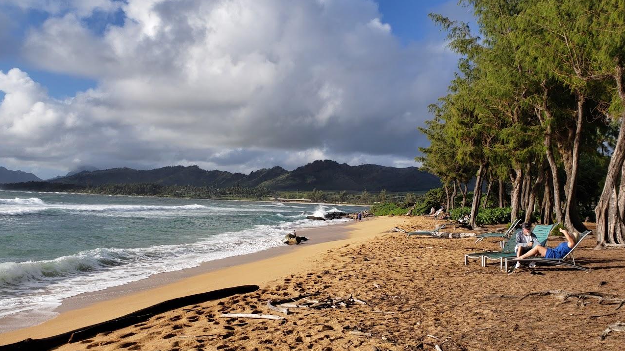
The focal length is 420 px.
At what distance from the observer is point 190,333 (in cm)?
504

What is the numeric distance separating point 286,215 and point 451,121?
3986cm

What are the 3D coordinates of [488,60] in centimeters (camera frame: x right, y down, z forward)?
(690, -450, 1690)

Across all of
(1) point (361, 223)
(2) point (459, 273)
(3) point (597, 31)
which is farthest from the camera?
(1) point (361, 223)

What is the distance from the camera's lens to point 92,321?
6.37 meters

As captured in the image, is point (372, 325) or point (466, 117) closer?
point (372, 325)

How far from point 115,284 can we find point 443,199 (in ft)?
150

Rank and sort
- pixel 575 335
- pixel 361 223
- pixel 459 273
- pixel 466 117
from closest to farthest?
pixel 575 335 → pixel 459 273 → pixel 466 117 → pixel 361 223

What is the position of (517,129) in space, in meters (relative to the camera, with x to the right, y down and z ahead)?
(7.79, -1.74, 16.29)

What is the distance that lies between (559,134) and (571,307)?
43.4 feet

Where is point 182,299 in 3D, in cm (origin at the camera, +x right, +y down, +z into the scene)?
(-211, 201, 663)

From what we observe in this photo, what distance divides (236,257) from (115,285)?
5651 millimetres

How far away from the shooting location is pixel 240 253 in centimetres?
1606

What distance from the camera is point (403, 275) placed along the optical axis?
347 inches

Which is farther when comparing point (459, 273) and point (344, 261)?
point (344, 261)

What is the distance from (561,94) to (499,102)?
217 cm

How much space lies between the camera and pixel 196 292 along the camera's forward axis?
8.25 m

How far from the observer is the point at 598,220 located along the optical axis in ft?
42.7

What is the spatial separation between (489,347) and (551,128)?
14.0m

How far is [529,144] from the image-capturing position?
17814mm

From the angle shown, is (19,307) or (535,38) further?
(535,38)

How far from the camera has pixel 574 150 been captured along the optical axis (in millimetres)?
14999

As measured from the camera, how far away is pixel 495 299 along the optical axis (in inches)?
245
